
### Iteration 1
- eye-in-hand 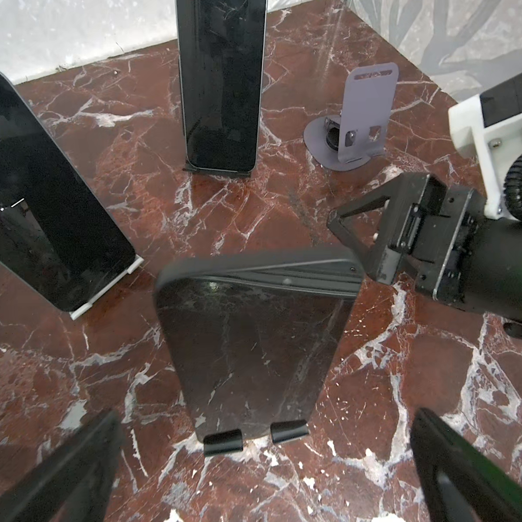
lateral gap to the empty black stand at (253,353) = Left by 4 mm.
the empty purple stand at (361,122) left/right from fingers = Right by 102 mm.

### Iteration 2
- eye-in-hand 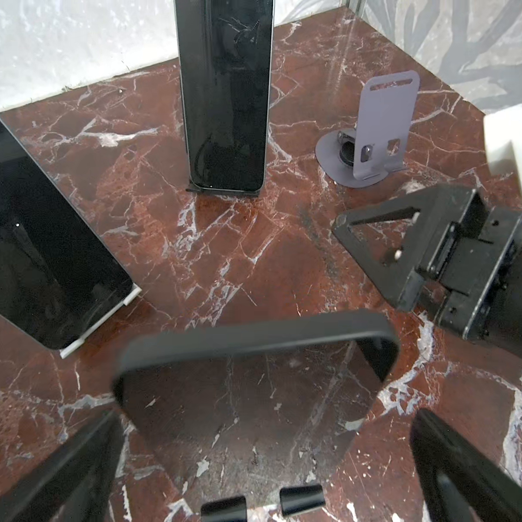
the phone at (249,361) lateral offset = Left by 4 mm.

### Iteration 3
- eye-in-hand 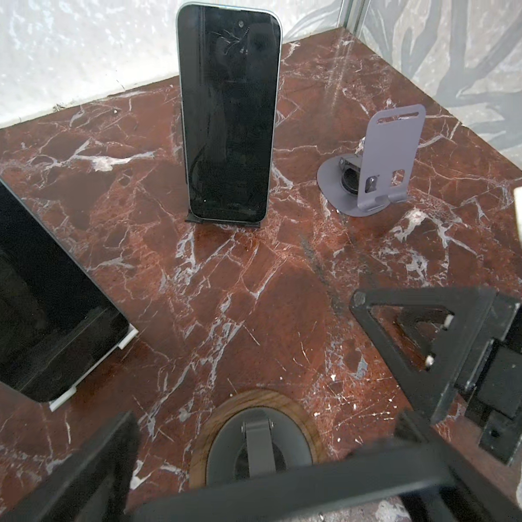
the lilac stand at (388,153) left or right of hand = Right.
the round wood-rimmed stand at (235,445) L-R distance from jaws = Left by 20 mm.

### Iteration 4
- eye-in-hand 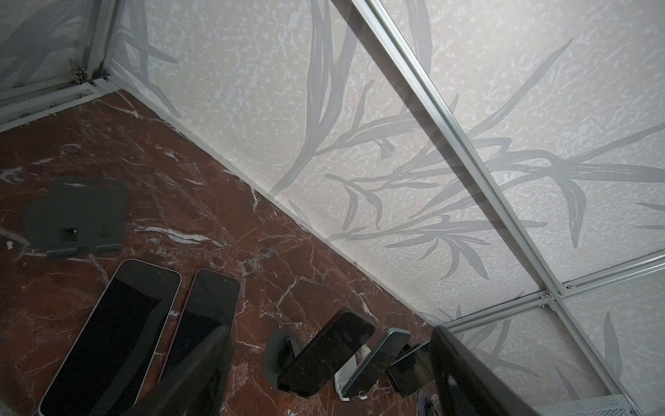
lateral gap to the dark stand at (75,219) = Left by 267 mm.
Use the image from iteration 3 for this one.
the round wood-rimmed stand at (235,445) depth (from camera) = 202 mm.
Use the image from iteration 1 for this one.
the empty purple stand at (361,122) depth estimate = 305 mm.
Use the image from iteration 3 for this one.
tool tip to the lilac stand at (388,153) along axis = 218 mm.
